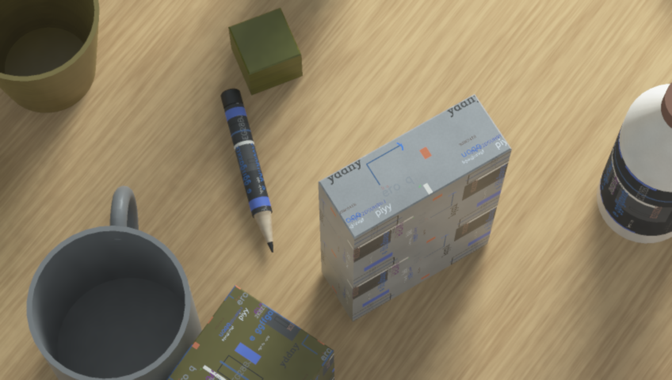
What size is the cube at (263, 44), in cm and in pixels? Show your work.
Real span ~ 4.6 cm
Opposite edges: (253, 17), (278, 84)
Apparent span = sqrt((278 - 253)**2 + (84 - 17)**2) = 72 px
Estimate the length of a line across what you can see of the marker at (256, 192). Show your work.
Real span ~ 10.9 cm
Opposite edges: (229, 89), (272, 252)
Apparent span = sqrt((272 - 229)**2 + (252 - 89)**2) = 169 px
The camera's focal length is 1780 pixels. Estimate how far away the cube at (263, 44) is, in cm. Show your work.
Depth = focal length * real span / apparent span = 1780 * 4.6 / 72 = 113.7 cm
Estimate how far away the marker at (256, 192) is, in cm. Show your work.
Depth = focal length * real span / apparent span = 1780 * 10.9 / 169 = 114.8 cm
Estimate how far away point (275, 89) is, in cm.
113.2
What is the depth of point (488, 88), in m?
1.132
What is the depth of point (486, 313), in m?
1.083
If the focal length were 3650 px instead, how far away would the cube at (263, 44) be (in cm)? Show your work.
Depth = focal length * real span / apparent span = 3650 * 4.6 / 72 = 233.2 cm
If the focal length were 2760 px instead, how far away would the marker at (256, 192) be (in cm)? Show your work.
Depth = focal length * real span / apparent span = 2760 * 10.9 / 169 = 178.0 cm
